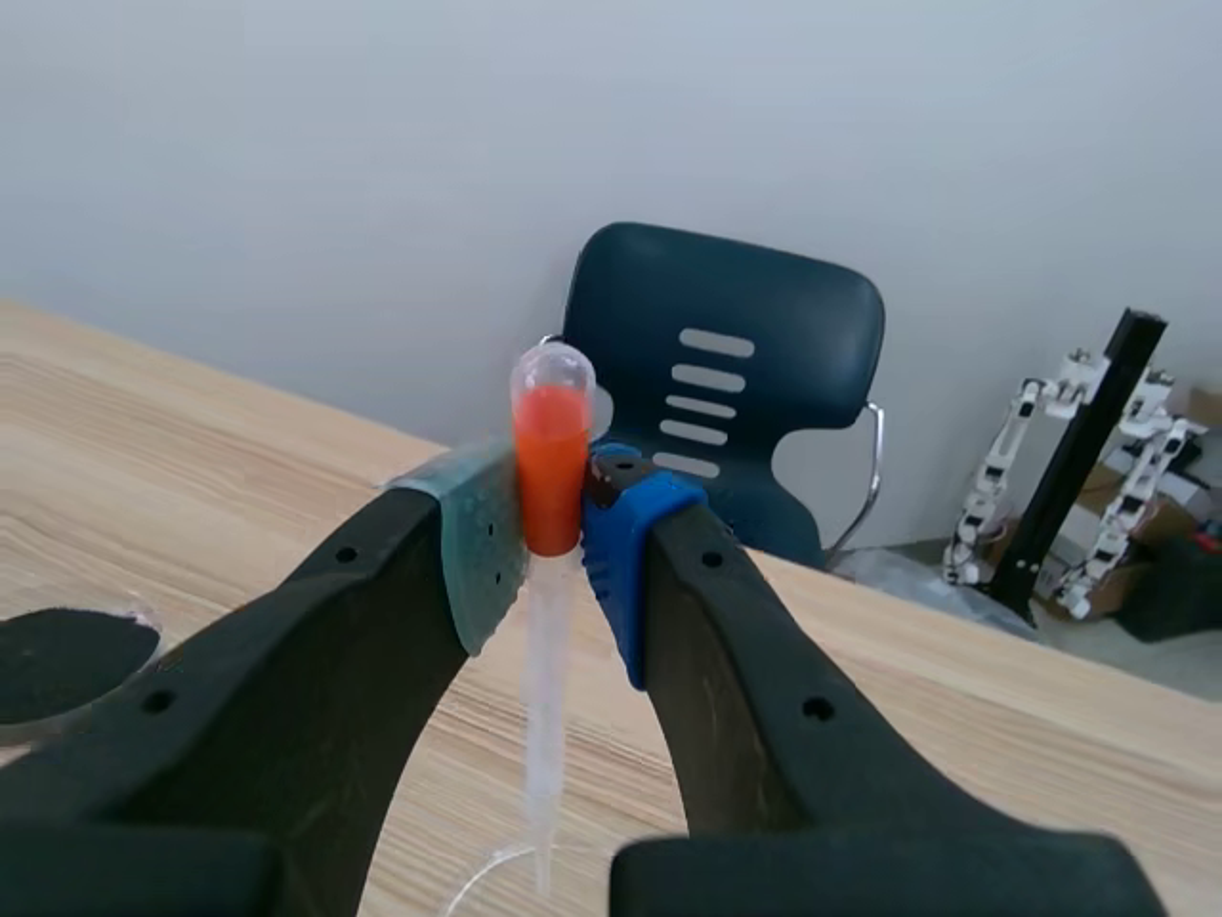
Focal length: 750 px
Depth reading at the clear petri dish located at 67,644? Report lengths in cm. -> 34.2
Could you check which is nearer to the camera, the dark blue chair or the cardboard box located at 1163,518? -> dark blue chair
